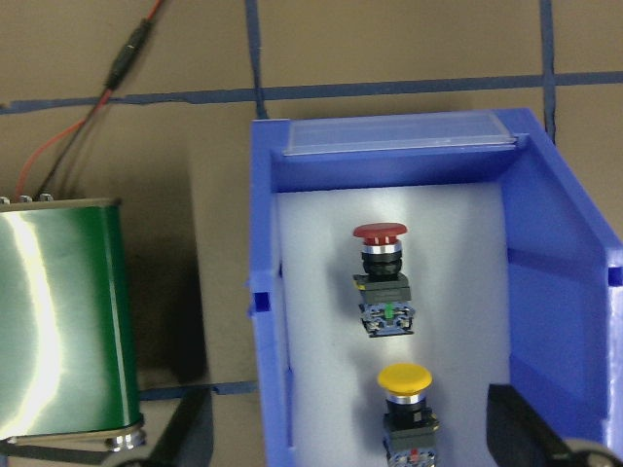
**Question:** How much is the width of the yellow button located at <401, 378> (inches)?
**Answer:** 1.6 in

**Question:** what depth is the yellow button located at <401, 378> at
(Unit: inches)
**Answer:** 13.4 in

